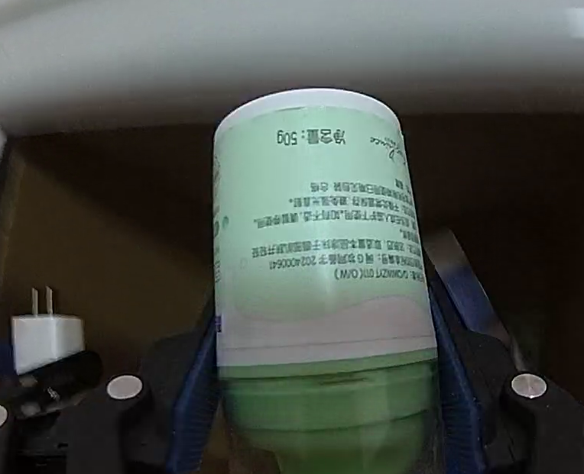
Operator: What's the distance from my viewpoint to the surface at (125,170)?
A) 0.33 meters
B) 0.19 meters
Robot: A) 0.33 meters
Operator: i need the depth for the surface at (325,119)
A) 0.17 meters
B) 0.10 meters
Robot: B) 0.10 meters
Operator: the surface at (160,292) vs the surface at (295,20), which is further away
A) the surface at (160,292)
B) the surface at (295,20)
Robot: A) the surface at (160,292)
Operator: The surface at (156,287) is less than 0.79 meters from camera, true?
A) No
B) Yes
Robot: B) Yes
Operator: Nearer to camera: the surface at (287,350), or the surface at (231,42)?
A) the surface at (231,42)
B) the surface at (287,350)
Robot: B) the surface at (287,350)
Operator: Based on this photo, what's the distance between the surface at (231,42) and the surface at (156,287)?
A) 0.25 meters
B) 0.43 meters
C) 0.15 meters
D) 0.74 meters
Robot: A) 0.25 meters
